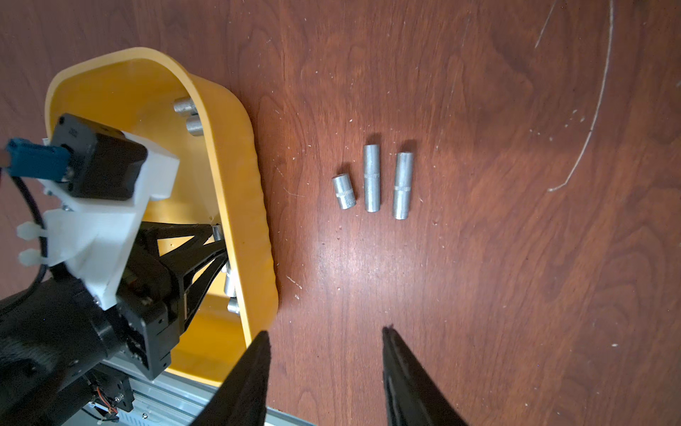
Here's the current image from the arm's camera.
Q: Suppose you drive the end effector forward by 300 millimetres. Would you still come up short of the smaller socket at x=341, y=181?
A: no
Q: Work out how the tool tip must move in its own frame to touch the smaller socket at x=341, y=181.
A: 7 millimetres to the right, then 26 millimetres up, then 107 millimetres forward
